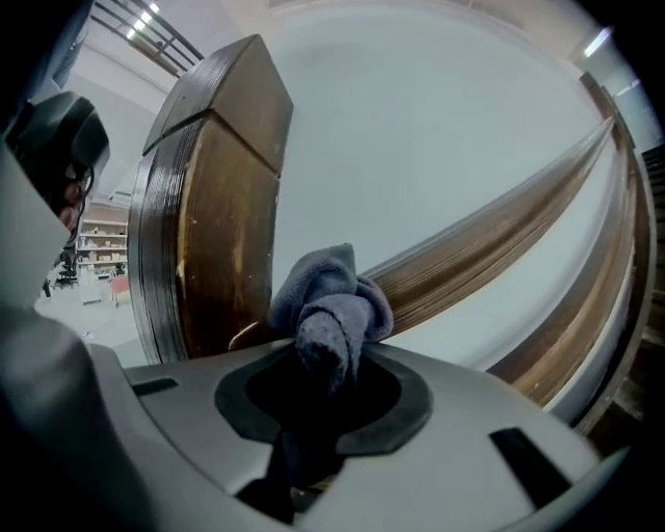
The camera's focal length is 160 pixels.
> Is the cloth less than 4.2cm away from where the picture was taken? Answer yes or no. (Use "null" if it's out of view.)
no
